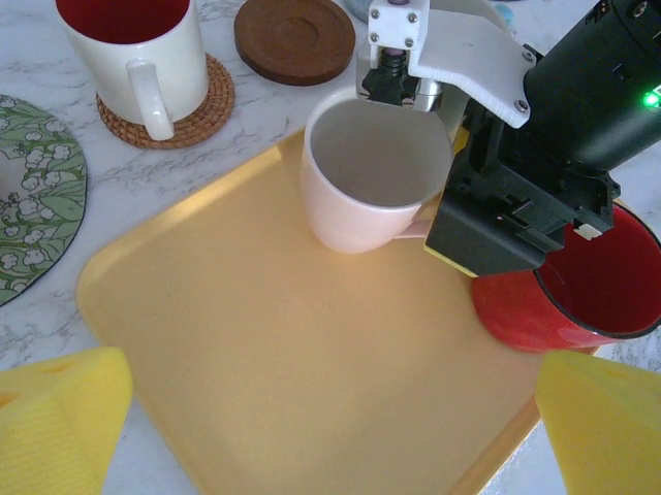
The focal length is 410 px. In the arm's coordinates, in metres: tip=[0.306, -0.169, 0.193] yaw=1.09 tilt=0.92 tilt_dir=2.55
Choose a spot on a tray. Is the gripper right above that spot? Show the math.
Tray: at (257, 351)
Going straight down, the gripper lands at: (292, 398)
Error right in the picture ~ -0.024 m
Error up in the picture ~ 0.028 m
Picture right, in the arm's axes = (cos(yaw), sin(yaw)) = (cos(1.09), sin(1.09)) = (0.462, 0.887)
Picture up, in the arm's axes = (-sin(yaw), cos(yaw)) = (-0.887, 0.462)
Move = error right * picture right + error up * picture up = -0.024 * (0.462, 0.887) + 0.028 * (-0.887, 0.462) = (-0.036, -0.008) m
New position = tip + move = (0.306, -0.169) + (-0.036, -0.008) = (0.270, -0.177) m
Length of the move = sqrt((-0.036)**2 + (-0.008)**2) = 0.037 m
Lined up (within 0.02 m)? 0.037 >= 0.02, so no
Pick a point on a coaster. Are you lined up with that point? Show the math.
Coaster: at (294, 37)
Going straight down, the gripper lands at: (292, 398)
Error right in the picture ~ -0.014 m
Error up in the picture ~ 0.305 m
Picture right, in the arm's axes = (cos(yaw), sin(yaw)) = (cos(1.09), sin(1.09)) = (0.462, 0.887)
Picture up, in the arm's axes = (-sin(yaw), cos(yaw)) = (-0.887, 0.462)
Move = error right * picture right + error up * picture up = -0.014 * (0.462, 0.887) + 0.305 * (-0.887, 0.462) = (-0.277, 0.128) m
New position = tip + move = (0.306, -0.169) + (-0.277, 0.128) = (0.029, -0.041) m
Length of the move = sqrt((-0.277)**2 + 0.128**2) = 0.305 m
Lined up (within 0.02 m)? 0.305 >= 0.02, so no
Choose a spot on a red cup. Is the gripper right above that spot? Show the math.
Red cup: at (578, 290)
Going straight down, the gripper lands at: (292, 398)
Error right in the picture ~ 0.205 m
Error up in the picture ~ 0.076 m
Picture right, in the arm's axes = (cos(yaw), sin(yaw)) = (cos(1.09), sin(1.09)) = (0.462, 0.887)
Picture up, in the arm's axes = (-sin(yaw), cos(yaw)) = (-0.887, 0.462)
Move = error right * picture right + error up * picture up = 0.205 * (0.462, 0.887) + 0.076 * (-0.887, 0.462) = (0.027, 0.217) m
New position = tip + move = (0.306, -0.169) + (0.027, 0.217) = (0.333, 0.048) m
Length of the move = sqrt(0.027**2 + 0.217**2) = 0.219 m
Lined up (within 0.02 m)? 0.219 >= 0.02, so no
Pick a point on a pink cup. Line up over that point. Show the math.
Pink cup: at (368, 175)
Going straight down, the gripper lands at: (292, 398)
Error right in the picture ~ 0.043 m
Error up in the picture ~ 0.141 m
Picture right, in the arm's axes = (cos(yaw), sin(yaw)) = (cos(1.09), sin(1.09)) = (0.462, 0.887)
Picture up, in the arm's axes = (-sin(yaw), cos(yaw)) = (-0.887, 0.462)
Move = error right * picture right + error up * picture up = 0.043 * (0.462, 0.887) + 0.141 * (-0.887, 0.462) = (-0.105, 0.103) m
New position = tip + move = (0.306, -0.169) + (-0.105, 0.103) = (0.201, -0.066) m
Length of the move = sqrt((-0.105)**2 + 0.103**2) = 0.147 m
Lined up already (within 0.02 m)? 0.147 >= 0.02, so no
